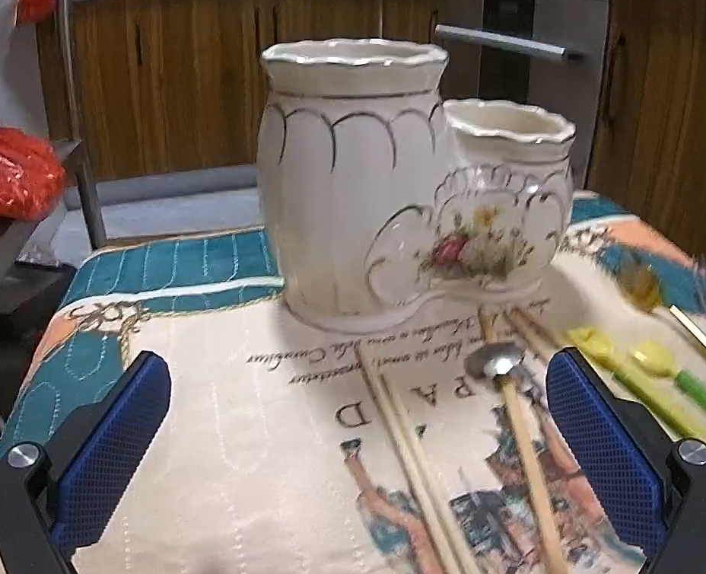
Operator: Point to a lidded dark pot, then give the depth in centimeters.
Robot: not in this picture
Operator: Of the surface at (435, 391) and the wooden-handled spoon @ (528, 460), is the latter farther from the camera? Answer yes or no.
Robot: no
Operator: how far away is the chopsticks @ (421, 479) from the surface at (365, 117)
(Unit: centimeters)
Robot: 14.0
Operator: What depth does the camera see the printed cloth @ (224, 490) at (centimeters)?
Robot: 15.7
